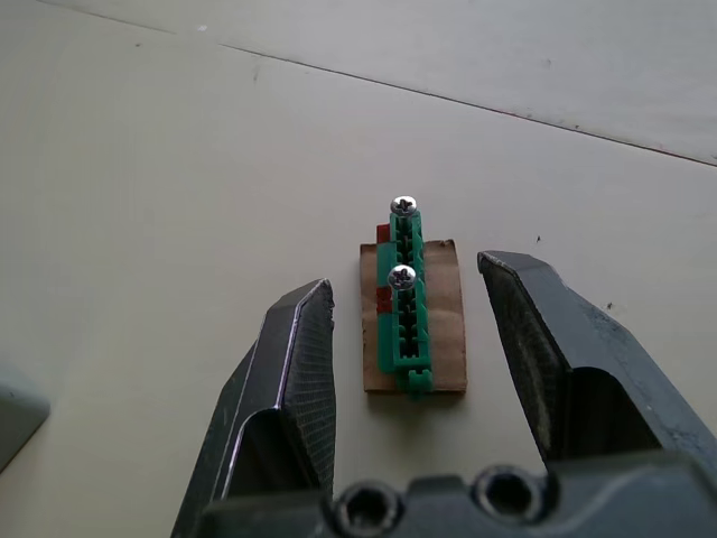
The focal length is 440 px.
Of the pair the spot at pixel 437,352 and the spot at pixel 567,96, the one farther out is the spot at pixel 567,96.
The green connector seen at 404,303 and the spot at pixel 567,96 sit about 11.2 cm from each other.
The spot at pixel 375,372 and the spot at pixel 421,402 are 1.5 cm apart.
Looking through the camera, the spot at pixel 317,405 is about 7.6 cm away.
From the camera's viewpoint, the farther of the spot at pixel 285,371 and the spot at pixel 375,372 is the spot at pixel 375,372.
